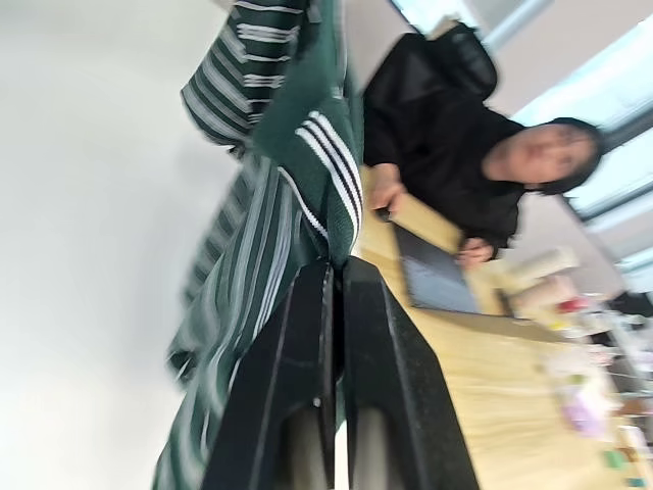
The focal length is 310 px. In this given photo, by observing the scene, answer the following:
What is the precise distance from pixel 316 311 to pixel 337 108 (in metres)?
0.06

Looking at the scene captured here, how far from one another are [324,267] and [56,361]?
32.4 cm

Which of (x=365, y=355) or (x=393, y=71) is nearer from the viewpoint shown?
(x=365, y=355)

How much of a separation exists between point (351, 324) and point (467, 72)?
3.372 feet

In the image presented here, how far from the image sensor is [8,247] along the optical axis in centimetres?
28.9

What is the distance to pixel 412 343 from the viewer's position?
0.205 feet

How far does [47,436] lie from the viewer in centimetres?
24.8

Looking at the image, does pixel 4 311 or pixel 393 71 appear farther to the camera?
pixel 393 71

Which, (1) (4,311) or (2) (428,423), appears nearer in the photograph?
(2) (428,423)

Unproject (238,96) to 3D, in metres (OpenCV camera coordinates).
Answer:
(-0.070, -0.125, 0.235)

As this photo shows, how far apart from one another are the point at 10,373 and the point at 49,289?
0.263ft

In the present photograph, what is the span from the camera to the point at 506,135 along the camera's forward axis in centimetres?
86.4

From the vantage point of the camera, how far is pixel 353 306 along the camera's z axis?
0.222 feet

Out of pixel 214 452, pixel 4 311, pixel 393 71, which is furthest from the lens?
pixel 393 71

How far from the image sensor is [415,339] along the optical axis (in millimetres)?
64

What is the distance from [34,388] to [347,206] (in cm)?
32.6

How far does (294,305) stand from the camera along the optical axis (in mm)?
69

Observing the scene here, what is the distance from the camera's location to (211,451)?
0.05 m

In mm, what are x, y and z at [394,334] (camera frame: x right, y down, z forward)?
(13, 15, 63)

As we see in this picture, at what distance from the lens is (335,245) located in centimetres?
9.1

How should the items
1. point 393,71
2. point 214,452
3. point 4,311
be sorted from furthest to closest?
point 393,71 → point 4,311 → point 214,452

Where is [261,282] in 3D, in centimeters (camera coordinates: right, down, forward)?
(-2.8, 0.9, 12.7)

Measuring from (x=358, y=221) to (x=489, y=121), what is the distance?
96.0 cm
